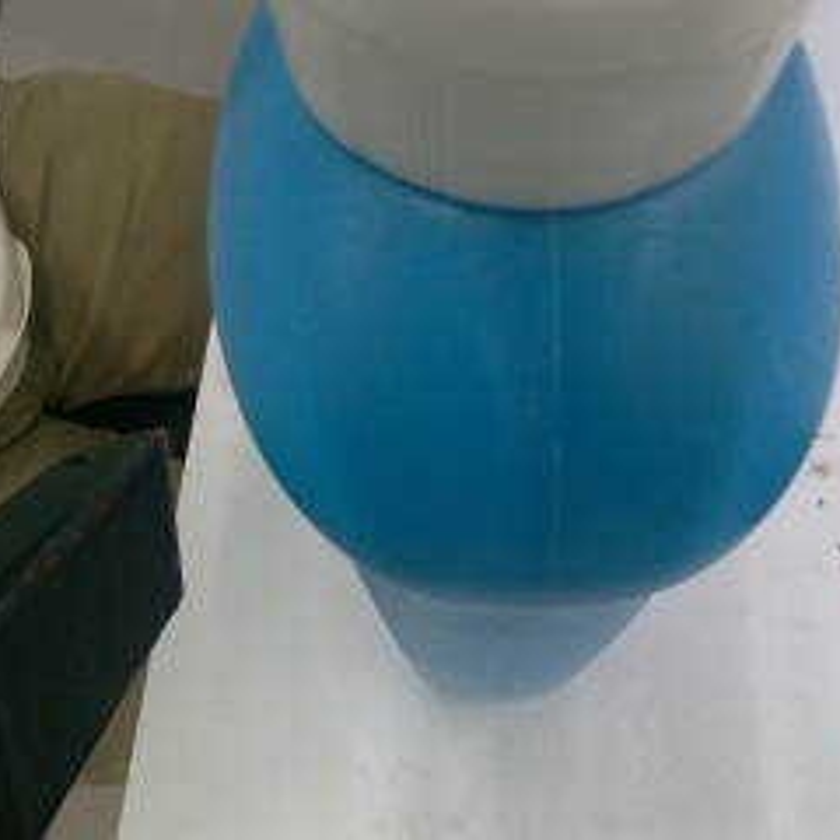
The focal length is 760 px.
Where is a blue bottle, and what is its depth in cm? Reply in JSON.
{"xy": [533, 379], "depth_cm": 4.7}
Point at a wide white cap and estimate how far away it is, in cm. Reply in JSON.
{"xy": [530, 103], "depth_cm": 3.6}
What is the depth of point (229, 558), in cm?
21.2
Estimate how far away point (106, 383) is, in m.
0.41
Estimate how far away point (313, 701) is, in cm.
19.6
